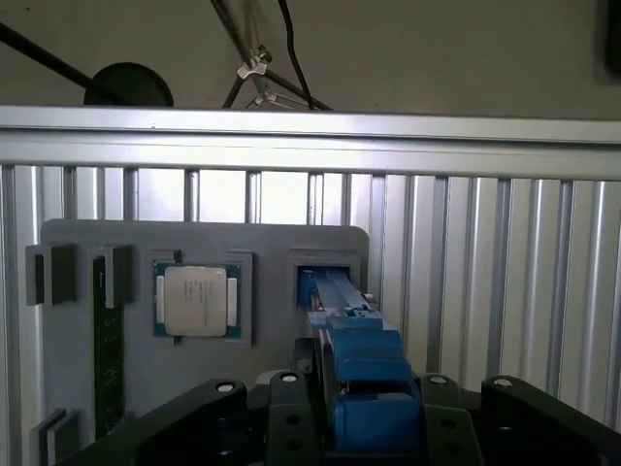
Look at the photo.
Q: Say which is more distant from the camera: the spot at 453,47 or the spot at 345,182. Answer in a sentence.
A: As for the spot at 453,47 and the spot at 345,182, the farther away is the spot at 453,47.
Q: How long would a straight line from the spot at 22,109 to the spot at 599,384 be in inches? Answer in a sentence.
A: The straight-line distance between the spot at 22,109 and the spot at 599,384 is 16.3in.
Q: How far is it from the spot at 53,331 over to the spot at 453,47 in inches? Answer in a sentence.
A: The distance of the spot at 53,331 from the spot at 453,47 is about 44.6in.
Q: Let me know the depth of the spot at 599,384. (Unit: inches) Answer in a sentence.
A: Measured from the camera, the spot at 599,384 is 9.8in away.
Q: How far is the spot at 22,109 from me, looking through this camera in inches? Answer in a sentence.
A: Measured from the camera, the spot at 22,109 is 9.6in away.
Q: Quick check: how far is the spot at 160,297 from the spot at 433,321 in inches? Answer in a sentence.
A: distance from the spot at 160,297 to the spot at 433,321 is roughly 6.8in
